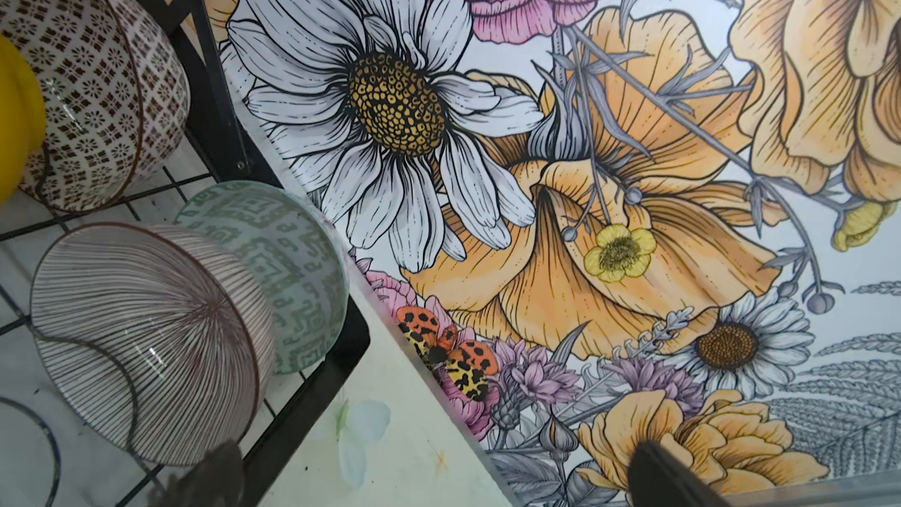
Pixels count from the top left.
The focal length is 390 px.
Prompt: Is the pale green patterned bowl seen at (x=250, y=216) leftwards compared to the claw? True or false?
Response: True.

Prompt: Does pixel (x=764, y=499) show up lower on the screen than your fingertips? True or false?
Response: True.

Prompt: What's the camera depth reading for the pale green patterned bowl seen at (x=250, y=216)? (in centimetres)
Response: 27.1 centimeters.

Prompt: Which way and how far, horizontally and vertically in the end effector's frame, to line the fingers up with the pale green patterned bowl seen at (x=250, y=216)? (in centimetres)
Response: Left: 12.5 centimeters and down: 2.1 centimeters.

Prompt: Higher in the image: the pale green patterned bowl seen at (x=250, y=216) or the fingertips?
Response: The pale green patterned bowl seen at (x=250, y=216).

